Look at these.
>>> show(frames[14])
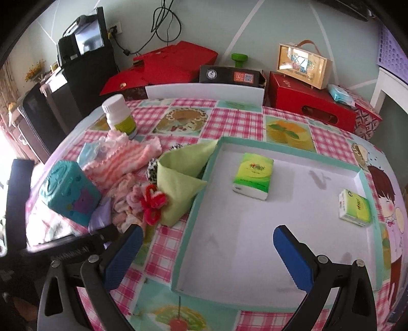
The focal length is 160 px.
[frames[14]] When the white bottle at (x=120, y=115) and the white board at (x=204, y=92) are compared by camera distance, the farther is the white board.
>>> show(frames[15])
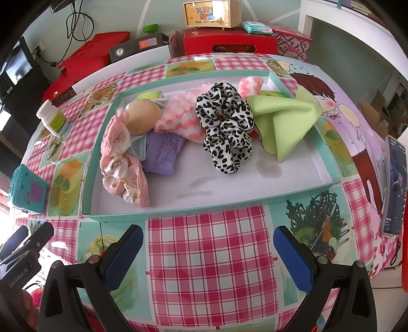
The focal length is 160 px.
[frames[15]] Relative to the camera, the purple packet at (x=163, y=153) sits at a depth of 6.9 inches.
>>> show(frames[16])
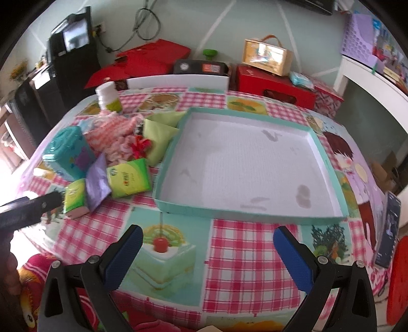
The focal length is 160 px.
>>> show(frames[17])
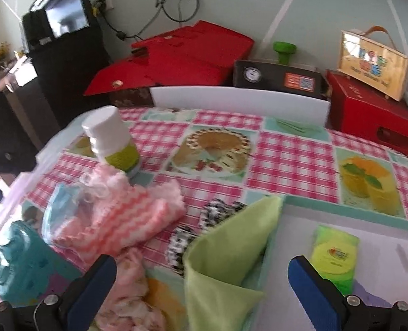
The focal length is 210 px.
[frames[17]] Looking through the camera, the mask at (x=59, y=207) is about 8.3 inches away.
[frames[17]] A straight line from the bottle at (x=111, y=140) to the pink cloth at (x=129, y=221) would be 4.2 inches long.
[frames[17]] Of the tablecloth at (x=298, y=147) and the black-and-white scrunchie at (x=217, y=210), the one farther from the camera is the tablecloth.
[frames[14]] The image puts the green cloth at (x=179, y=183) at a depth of 6.9 inches.
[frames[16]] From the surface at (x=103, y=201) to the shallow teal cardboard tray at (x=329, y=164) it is 16.0 inches.
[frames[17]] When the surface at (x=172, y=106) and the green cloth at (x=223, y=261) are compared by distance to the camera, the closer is the green cloth at (x=223, y=261).
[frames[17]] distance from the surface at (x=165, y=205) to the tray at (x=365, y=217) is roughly 8.7 inches
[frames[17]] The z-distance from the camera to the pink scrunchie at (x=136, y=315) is 5.2 inches.
